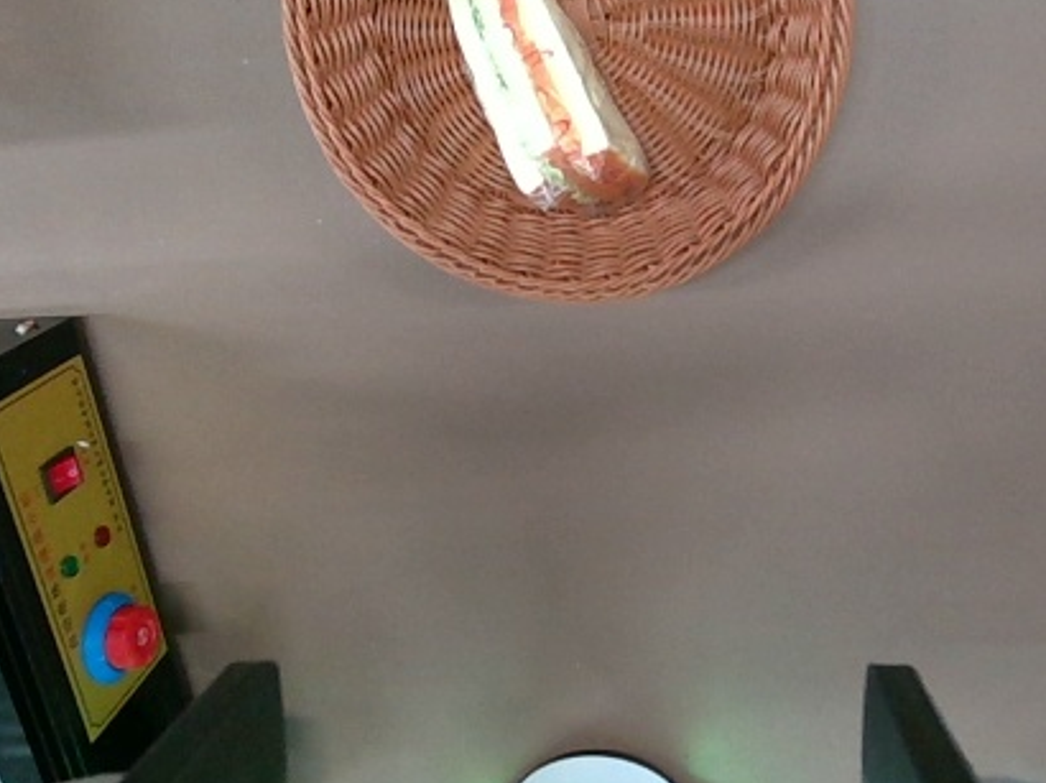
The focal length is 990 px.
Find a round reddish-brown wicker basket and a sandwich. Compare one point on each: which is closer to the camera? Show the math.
Round reddish-brown wicker basket: at (381, 121), depth ~ 56.4 cm
Sandwich: at (542, 75), depth ~ 48.0 cm
Compare the depths: 48.0 < 56.4
Closer to the camera: sandwich
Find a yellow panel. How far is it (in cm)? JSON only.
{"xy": [49, 554], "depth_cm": 59.1}
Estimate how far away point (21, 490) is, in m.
0.572
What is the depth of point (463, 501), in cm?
67.4
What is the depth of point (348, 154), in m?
0.542
